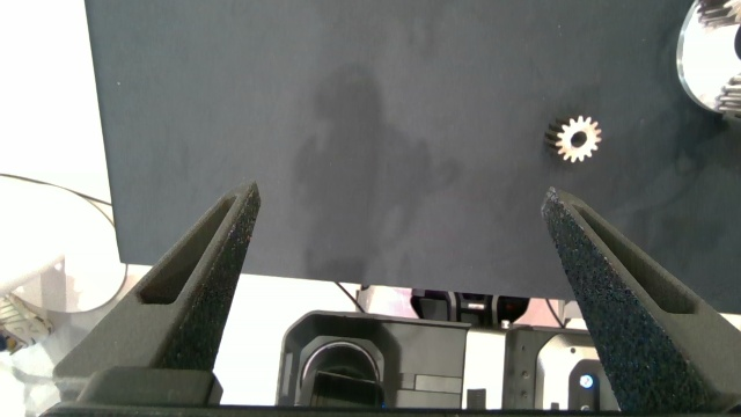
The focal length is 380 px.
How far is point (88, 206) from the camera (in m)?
1.24
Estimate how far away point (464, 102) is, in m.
0.35
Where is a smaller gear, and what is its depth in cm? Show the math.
Location: (572, 134)
Edge pixels: (570, 120), (577, 159)
Size in pixels = sqrt((577 - 570)**2 + (159 - 120)**2) = 40 px
Real size ~ 3.7 cm
Depth = focal length * real size / size in pixels = 380 * 3.7 / 40 = 35.1 cm
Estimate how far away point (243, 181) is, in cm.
37.4
